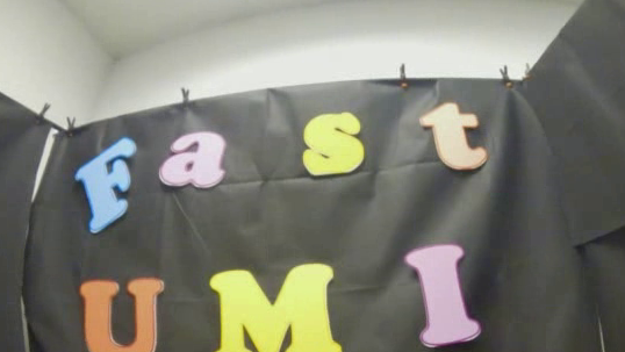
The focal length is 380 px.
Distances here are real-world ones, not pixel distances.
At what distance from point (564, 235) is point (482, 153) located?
403 mm

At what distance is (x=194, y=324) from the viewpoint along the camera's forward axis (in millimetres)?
954

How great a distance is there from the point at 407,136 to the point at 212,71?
1344 mm

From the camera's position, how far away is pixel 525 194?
41.16 inches

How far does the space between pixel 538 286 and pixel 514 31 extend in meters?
1.851

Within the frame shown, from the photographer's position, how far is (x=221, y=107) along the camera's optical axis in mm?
1379

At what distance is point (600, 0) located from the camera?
2.608ft

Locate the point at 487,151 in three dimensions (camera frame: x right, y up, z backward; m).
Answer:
(0.572, 0.111, -1.152)

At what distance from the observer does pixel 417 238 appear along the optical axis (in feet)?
3.355

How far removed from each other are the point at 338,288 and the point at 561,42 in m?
1.208

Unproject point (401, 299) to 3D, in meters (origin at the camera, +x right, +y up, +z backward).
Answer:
(0.233, -0.370, -0.925)

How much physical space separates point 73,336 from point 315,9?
2.338 metres

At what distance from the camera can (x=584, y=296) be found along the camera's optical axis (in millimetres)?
814

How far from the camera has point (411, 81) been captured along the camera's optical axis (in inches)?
54.87

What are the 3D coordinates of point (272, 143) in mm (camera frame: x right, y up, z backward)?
(-140, 130, -1289)

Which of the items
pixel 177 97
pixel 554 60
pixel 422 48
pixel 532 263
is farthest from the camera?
pixel 422 48

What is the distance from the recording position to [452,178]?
1116mm

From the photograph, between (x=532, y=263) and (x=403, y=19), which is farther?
(x=403, y=19)

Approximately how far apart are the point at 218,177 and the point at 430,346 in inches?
34.44

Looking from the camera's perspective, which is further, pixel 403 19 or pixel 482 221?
pixel 403 19

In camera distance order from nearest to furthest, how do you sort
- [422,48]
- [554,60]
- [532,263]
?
[532,263]
[554,60]
[422,48]

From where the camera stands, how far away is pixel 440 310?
88.5 centimetres
